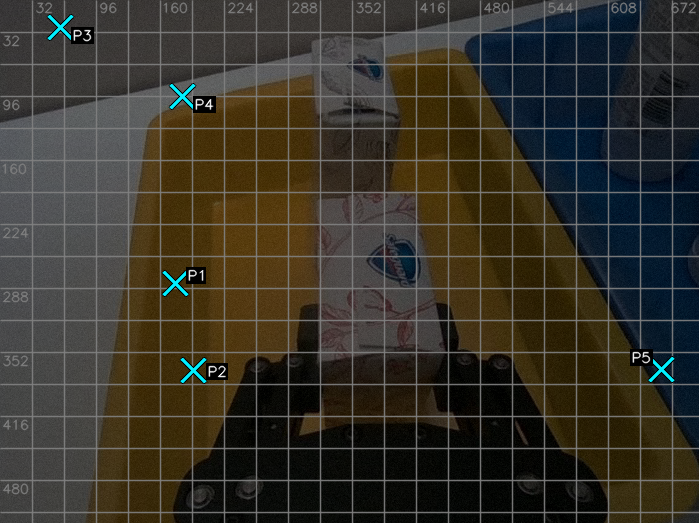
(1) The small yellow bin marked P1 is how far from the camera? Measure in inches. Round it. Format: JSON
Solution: {"value_in": 9}
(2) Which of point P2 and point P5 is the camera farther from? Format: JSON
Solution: {"value": "point P2"}
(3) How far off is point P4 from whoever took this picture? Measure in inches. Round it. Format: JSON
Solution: {"value_in": 15}
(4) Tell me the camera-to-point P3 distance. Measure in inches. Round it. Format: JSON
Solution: {"value_in": 13}
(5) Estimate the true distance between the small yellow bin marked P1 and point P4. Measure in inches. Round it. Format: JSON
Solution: {"value_in": 8}
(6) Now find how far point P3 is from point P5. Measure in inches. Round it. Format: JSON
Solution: {"value_in": 16}
